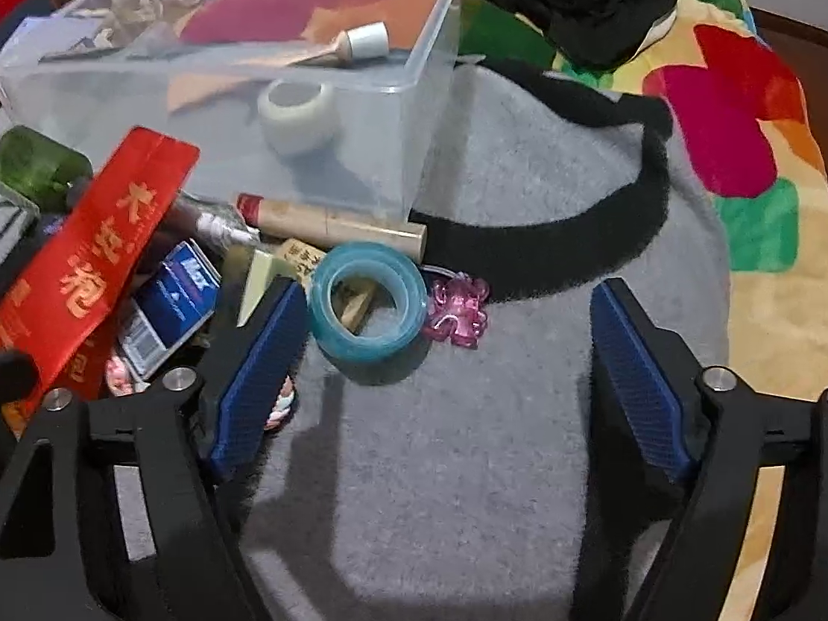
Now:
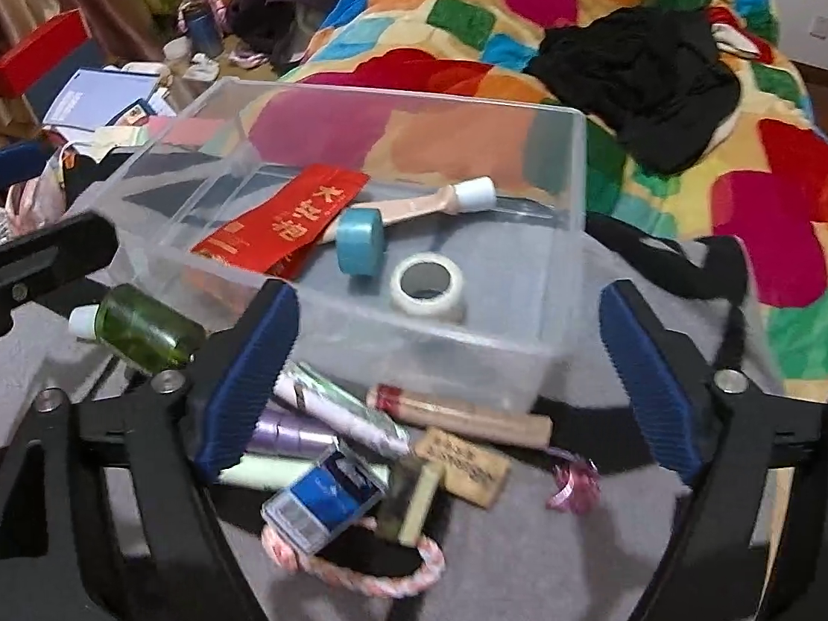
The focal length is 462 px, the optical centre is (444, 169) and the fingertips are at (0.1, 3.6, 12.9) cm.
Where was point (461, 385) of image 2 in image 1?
[332, 200]
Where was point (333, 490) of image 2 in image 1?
[175, 296]
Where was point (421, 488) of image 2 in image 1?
[255, 272]
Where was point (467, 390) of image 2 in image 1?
[337, 204]
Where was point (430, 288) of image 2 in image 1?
[300, 101]
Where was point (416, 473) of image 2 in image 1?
[250, 259]
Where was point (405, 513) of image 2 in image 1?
[236, 310]
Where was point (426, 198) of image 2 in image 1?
[320, 46]
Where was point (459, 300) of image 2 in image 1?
[327, 108]
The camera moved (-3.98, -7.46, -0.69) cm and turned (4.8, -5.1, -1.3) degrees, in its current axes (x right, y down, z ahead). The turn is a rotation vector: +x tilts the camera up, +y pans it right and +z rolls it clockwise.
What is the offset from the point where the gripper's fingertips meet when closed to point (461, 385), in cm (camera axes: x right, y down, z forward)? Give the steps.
Same point in image 1: (332, 200)
Lens distortion: too large to triangulate
Depth by eye ≈ 17.9 cm
Right of the camera ≈ 0.7 cm
Down from the camera ≈ 9.1 cm
From the fingertips = (right, down, depth) - fingertips = (0.7, 9.1, 17.9) - (0.1, 3.6, 12.9) = (0.6, 5.5, 5.0) cm
Is that point where the fingertips would close? no
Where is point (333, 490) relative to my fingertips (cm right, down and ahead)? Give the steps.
Same point in image 1: (175, 296)
Lens distortion: too large to triangulate
Depth by eye ≈ 14.5 cm
Right of the camera ≈ -4.4 cm
Down from the camera ≈ 12.6 cm
From the fingertips = (right, down, depth) - fingertips = (-4.4, 12.6, 14.5) - (0.1, 3.6, 12.9) = (-4.5, 9.0, 1.6) cm
Is that point where the fingertips would close? no
